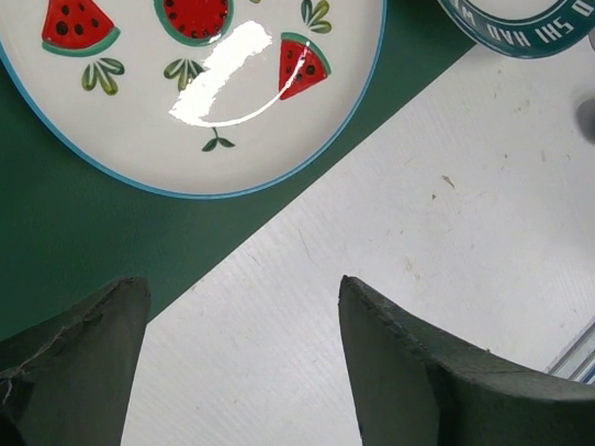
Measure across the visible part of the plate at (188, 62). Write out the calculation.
Actual size ≈ 19.2 cm
Edges: (12, 77), (369, 77)
Size in the image = 369 - 12 = 357 px
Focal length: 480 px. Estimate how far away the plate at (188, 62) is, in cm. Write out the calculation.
Distance from the camera = focal length × actual size / size in the image = 480 × 19.2 / 357 = 25.8 cm
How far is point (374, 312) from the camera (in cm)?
10.9
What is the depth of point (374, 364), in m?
0.106
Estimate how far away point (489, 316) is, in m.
0.396
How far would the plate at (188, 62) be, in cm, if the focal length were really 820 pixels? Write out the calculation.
Distance from the camera = focal length × actual size / size in the image = 820 × 19.2 / 357 = 44.1 cm
